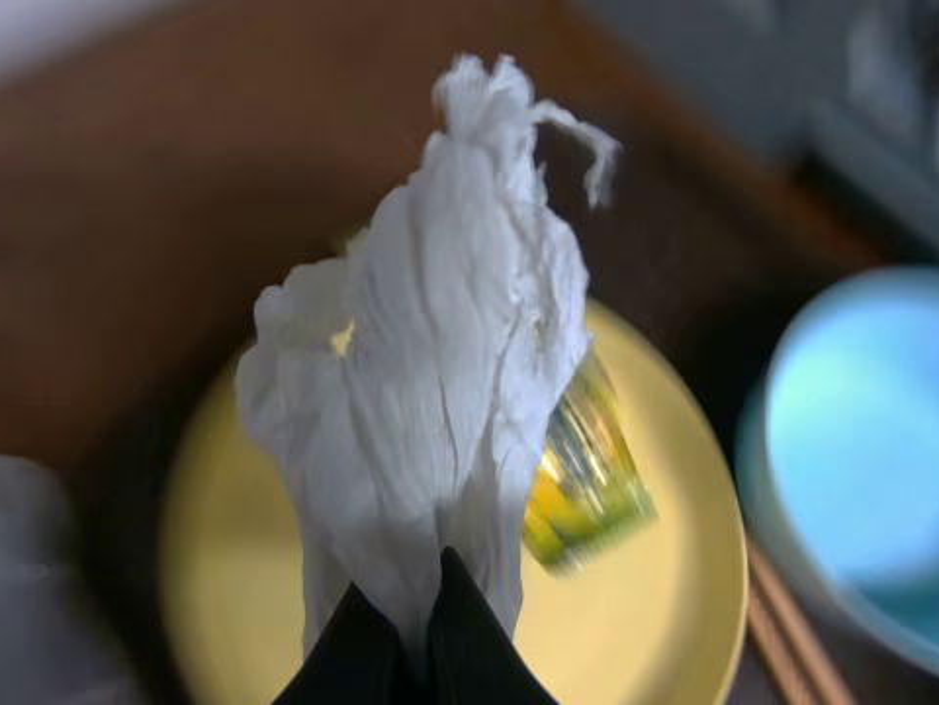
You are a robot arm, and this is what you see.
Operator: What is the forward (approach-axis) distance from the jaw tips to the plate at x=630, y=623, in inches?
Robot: 3.2 inches
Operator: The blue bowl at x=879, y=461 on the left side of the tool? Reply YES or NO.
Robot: NO
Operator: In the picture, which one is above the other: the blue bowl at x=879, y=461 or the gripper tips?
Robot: the blue bowl at x=879, y=461
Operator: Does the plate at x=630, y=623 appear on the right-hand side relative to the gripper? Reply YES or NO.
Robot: YES
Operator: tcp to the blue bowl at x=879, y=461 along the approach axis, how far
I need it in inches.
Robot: 4.8 inches
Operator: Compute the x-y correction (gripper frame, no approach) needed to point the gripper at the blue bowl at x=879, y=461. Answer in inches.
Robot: 7.0 inches right / 2.6 inches down
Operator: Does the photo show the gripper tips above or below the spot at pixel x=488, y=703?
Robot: above
